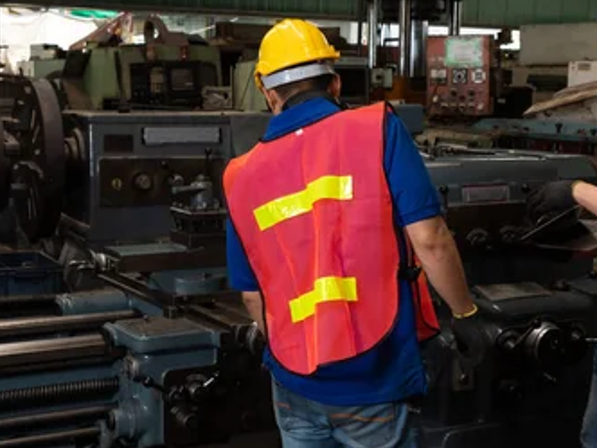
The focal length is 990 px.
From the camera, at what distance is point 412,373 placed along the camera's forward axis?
4.42 ft

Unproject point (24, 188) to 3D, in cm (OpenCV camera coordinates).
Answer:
(-76, -10, 271)

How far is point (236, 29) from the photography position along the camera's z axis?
6.96 metres

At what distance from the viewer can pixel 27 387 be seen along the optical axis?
161 cm

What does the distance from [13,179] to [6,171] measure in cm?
3

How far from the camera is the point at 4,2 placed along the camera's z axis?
25.0 ft

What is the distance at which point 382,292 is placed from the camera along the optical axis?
131cm

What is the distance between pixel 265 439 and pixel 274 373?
96cm

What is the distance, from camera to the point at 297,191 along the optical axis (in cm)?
133

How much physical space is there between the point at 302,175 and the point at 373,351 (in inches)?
9.9

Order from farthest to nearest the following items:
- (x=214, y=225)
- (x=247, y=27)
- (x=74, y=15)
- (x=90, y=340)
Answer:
(x=74, y=15) > (x=247, y=27) > (x=214, y=225) > (x=90, y=340)

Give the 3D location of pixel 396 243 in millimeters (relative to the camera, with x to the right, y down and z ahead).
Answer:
(129, 26, 1313)

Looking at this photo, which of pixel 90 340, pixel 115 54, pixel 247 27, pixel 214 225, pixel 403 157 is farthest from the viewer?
pixel 247 27

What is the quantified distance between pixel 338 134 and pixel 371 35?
5644mm

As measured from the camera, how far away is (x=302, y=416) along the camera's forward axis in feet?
4.61

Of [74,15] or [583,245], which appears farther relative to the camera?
[74,15]

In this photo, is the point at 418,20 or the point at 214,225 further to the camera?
the point at 418,20

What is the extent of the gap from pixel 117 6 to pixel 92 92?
2282mm

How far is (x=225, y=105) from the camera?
16.0 feet

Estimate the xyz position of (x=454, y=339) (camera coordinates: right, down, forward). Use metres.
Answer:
(0.29, 0.22, 1.87)

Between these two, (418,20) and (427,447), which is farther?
(418,20)

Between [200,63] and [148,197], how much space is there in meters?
2.93

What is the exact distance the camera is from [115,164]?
9.05 ft
